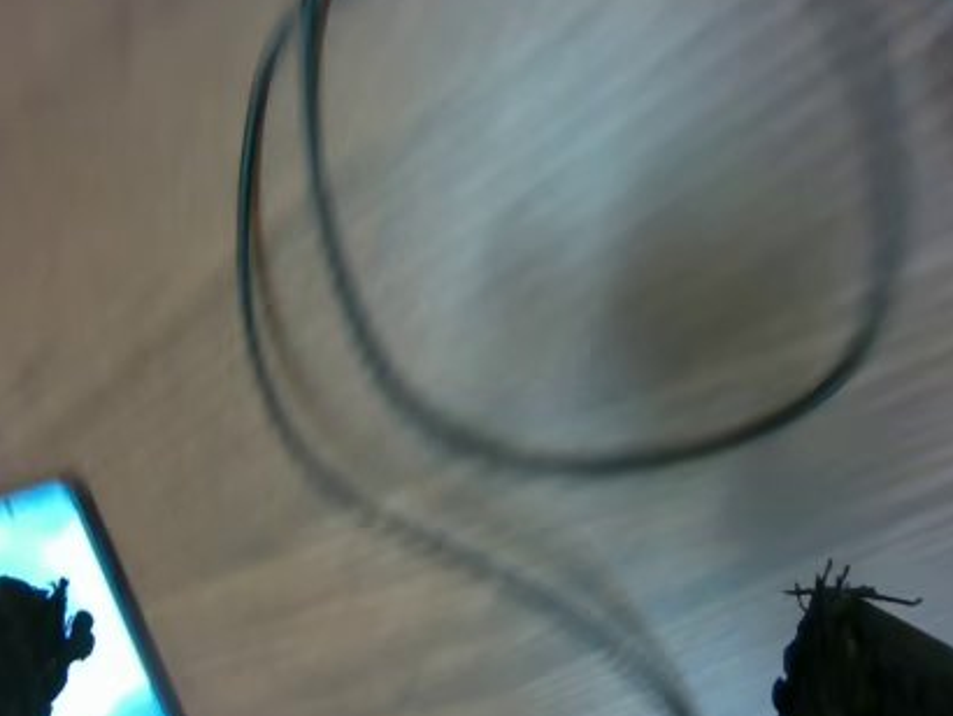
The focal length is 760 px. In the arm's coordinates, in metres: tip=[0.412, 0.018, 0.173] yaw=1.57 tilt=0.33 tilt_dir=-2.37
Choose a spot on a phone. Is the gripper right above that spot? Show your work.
Phone: pixel (31, 533)
Where the gripper would land: (555, 349)
Gap right in the image ≈ -0.227 m
Gap up in the image ≈ -0.094 m
Image right, in the arm's axes = (cos(yaw), sin(yaw)) = (cos(1.57), sin(1.57)) = (0.001, 1.000)
Image up, in the arm's axes = (-sin(yaw), cos(yaw)) = (-1.000, 0.001)
Move = gap right · image right + gap up · image up = -0.227 · (0.001, 1.000) + (-0.094) · (-1.000, 0.001) = (0.094, -0.227) m
Target = tip + move = (0.412, 0.018) + (0.094, -0.227) = (0.506, -0.209) m
Distance to move = √(0.094² + (-0.227)²) = 0.246 m
Lined up (within 0.02 m)? 0.246 ≥ 0.02, so no
